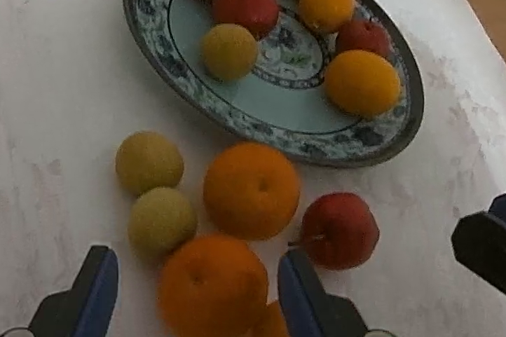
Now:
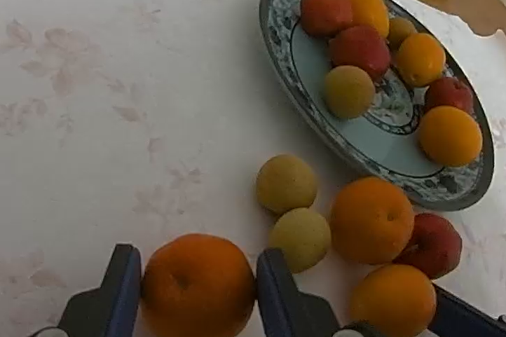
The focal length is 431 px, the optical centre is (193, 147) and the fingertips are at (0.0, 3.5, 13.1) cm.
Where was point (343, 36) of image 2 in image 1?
out of view
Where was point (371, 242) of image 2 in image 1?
[249, 218]
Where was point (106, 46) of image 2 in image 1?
out of view
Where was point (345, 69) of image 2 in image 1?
[221, 27]
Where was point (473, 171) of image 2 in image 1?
[398, 118]
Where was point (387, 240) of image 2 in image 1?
[263, 214]
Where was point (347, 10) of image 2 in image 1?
out of view
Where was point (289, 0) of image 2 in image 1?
out of view
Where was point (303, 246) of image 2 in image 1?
[159, 229]
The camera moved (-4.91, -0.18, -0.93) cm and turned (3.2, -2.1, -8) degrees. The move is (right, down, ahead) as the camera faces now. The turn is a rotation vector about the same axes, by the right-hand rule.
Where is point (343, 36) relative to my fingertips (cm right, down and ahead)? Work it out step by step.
Same point in image 1: out of view, so can't triangulate
Depth ≈ 21.5 cm
Right of the camera ≈ 8.0 cm
Down from the camera ≈ -5.9 cm
From the fingertips = (right, down, depth) - fingertips = (8.0, -5.9, 21.5) - (0.0, 3.5, 13.1) = (8.0, -9.4, 8.4) cm
Between the fingers? no
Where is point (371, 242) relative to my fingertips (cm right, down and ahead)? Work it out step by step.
Same point in image 1: (249, 218)
Lens distortion: too large to triangulate
Depth ≈ 15.0 cm
Right of the camera ≈ 6.7 cm
Down from the camera ≈ 3.6 cm
From the fingertips = (right, down, depth) - fingertips = (6.7, 3.6, 15.0) - (0.0, 3.5, 13.1) = (6.7, 0.1, 1.9) cm
Between the fingers? no
